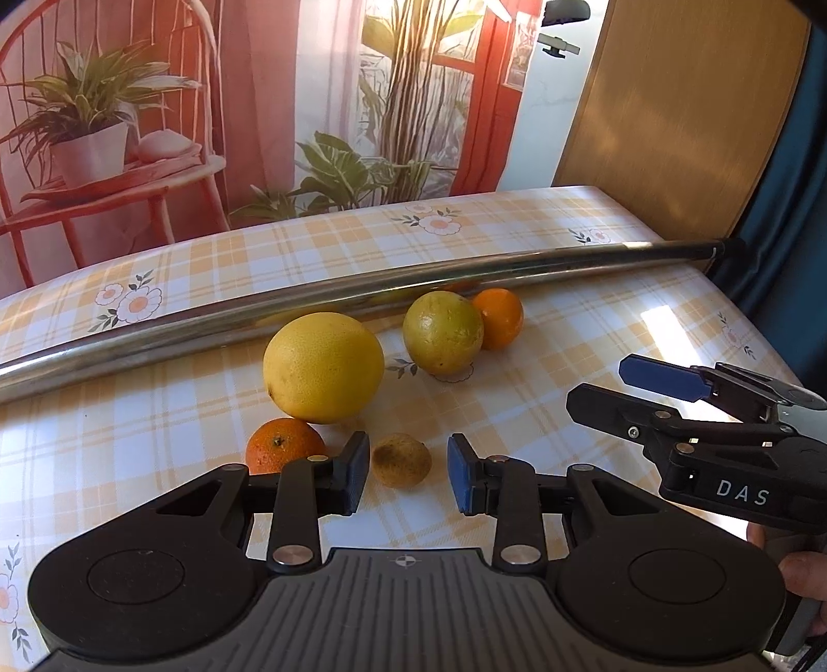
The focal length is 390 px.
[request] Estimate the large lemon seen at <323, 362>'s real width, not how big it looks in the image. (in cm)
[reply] 5.5 centimeters.
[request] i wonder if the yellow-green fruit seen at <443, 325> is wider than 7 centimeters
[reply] No.
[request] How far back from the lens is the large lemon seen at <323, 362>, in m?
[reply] 0.168 meters.
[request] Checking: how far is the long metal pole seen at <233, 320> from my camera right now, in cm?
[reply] 21.0 centimeters.
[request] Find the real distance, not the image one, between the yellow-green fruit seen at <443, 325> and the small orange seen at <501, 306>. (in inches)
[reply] 2.0 inches.
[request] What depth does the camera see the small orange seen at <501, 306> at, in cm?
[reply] 23.4 centimeters.
